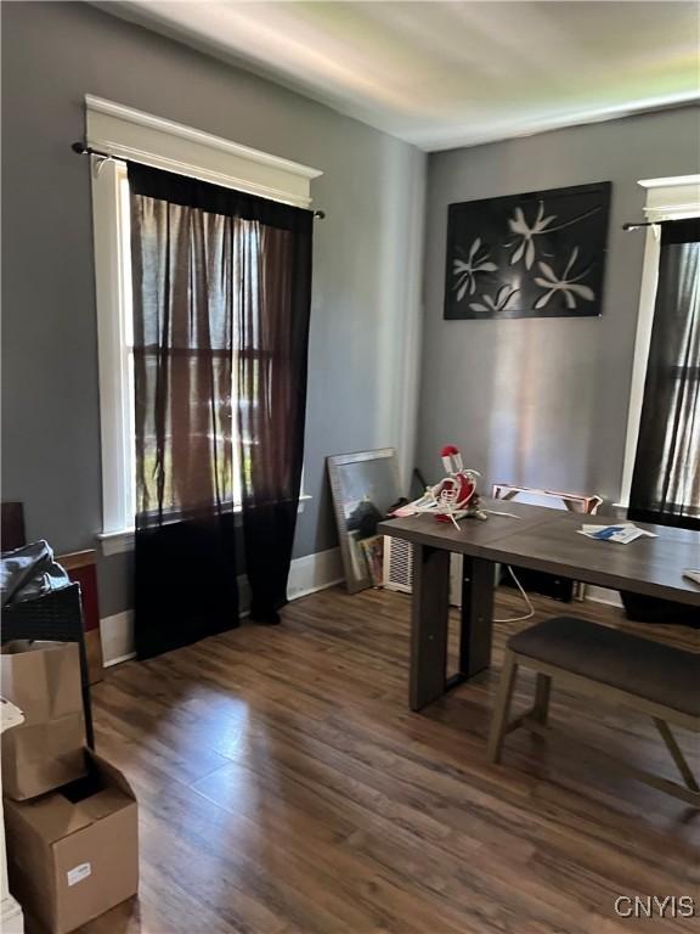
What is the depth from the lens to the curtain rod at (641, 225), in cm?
360.9
